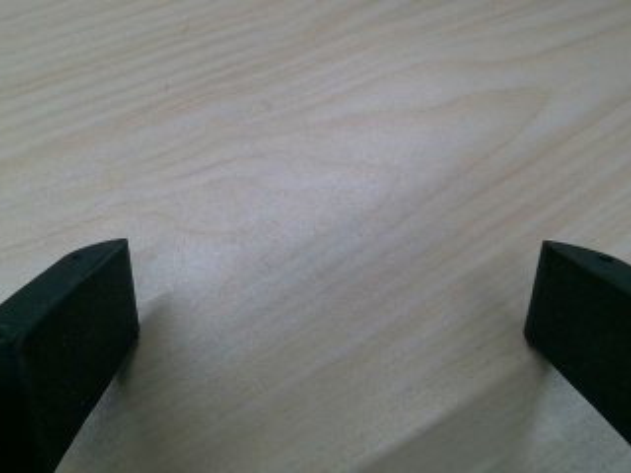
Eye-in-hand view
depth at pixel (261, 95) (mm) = 183
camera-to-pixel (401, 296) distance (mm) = 146
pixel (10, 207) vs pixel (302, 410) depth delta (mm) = 23
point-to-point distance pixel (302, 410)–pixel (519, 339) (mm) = 74
